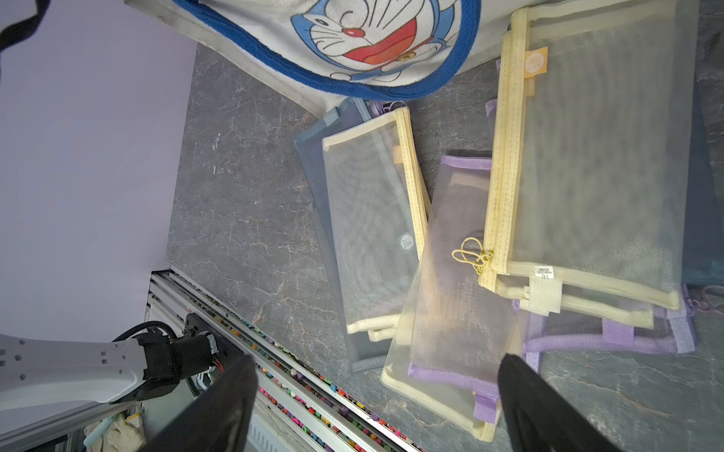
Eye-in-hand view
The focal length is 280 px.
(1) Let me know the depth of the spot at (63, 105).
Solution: About 54.3 centimetres.
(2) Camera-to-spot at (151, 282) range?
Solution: About 72.9 centimetres.
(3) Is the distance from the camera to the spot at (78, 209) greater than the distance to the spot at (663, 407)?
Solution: Yep.
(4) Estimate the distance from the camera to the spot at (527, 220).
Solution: About 22.8 centimetres.
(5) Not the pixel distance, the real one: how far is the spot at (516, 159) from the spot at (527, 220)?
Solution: About 5.0 centimetres.
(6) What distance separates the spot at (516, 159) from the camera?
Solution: About 23.3 centimetres.
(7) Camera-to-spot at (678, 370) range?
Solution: About 19.8 centimetres.
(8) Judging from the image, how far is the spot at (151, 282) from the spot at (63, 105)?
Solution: About 39.1 centimetres.
